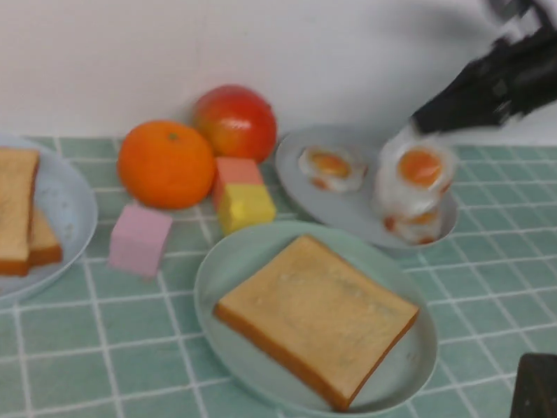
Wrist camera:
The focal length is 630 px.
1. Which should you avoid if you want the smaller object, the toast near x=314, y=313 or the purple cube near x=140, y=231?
the toast
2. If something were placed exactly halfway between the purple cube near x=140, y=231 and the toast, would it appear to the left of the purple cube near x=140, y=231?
no
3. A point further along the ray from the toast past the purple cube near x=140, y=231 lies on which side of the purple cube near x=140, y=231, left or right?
left
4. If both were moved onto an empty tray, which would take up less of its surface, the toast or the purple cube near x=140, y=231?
the purple cube
